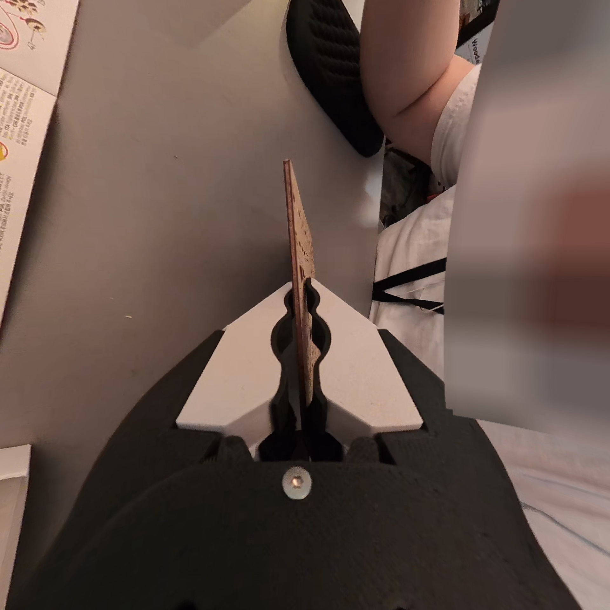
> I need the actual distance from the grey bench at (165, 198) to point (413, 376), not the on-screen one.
19.1 centimeters
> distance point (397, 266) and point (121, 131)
33.4 centimeters
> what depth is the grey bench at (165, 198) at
17.9 centimeters
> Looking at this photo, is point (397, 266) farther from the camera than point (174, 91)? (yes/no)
Yes
